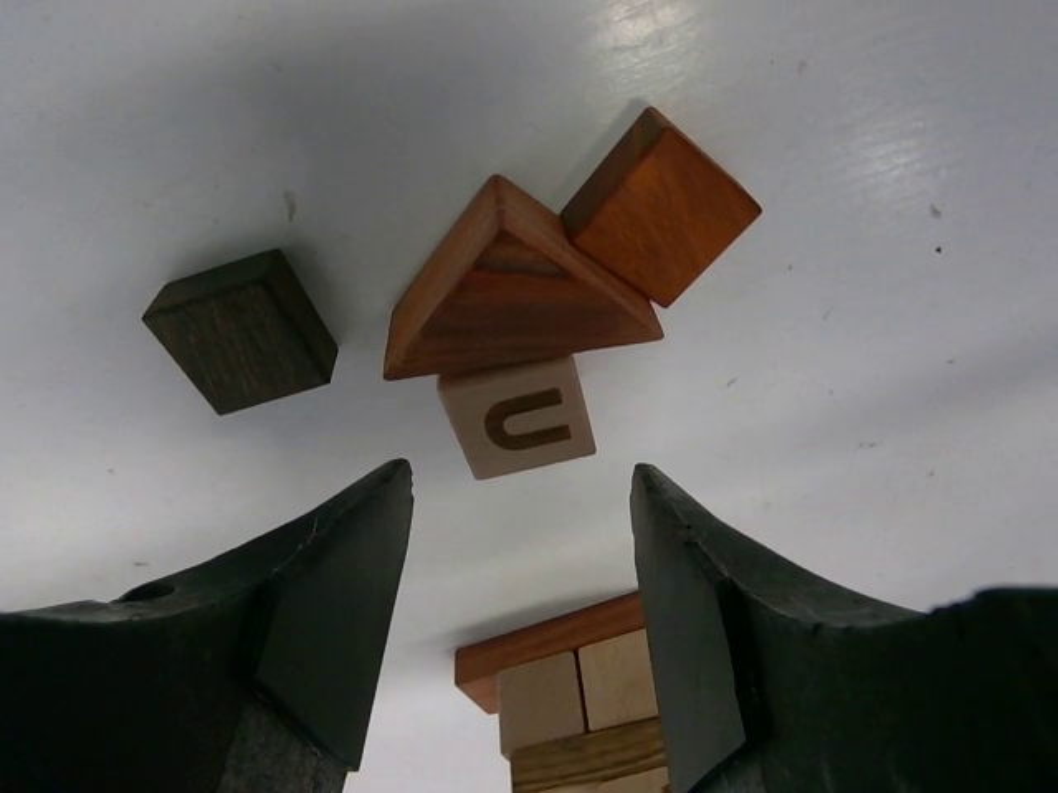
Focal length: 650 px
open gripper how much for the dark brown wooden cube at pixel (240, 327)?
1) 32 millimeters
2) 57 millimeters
1)
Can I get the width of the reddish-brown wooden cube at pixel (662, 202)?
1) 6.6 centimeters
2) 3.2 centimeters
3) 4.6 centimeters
2)
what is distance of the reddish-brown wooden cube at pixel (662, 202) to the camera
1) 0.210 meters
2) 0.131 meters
2)
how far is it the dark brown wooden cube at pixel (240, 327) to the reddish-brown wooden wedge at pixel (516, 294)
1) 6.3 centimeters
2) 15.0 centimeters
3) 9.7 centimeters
1)
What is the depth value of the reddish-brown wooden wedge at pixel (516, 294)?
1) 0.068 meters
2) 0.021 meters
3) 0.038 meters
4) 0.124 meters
4)
